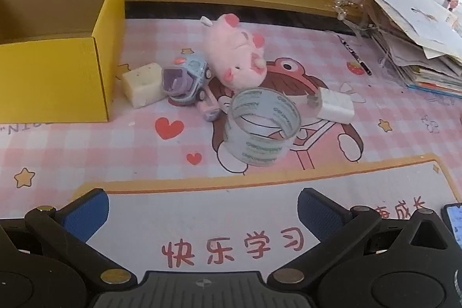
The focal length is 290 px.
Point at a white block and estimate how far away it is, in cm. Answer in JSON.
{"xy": [142, 85], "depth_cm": 34.8}
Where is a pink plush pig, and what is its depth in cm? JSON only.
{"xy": [234, 51], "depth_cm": 36.5}
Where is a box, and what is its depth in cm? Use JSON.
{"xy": [33, 49], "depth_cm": 24.8}
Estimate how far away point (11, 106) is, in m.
0.299
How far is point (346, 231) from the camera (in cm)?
7.2
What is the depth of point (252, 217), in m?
0.278
